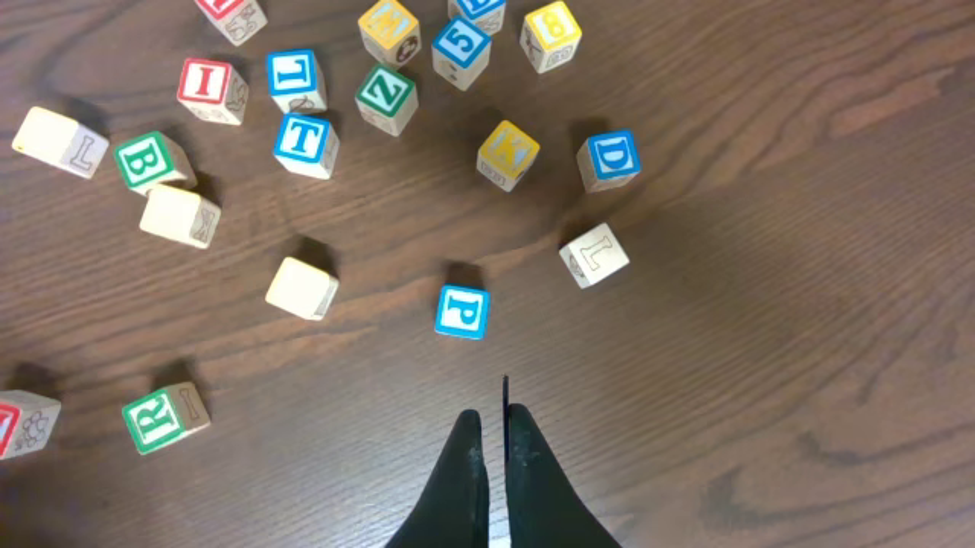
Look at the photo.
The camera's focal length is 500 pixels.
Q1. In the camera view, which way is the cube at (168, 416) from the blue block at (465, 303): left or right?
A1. Left.

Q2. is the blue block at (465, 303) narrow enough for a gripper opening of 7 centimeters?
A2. Yes.

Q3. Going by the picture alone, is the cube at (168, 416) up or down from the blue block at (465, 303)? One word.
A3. Down.

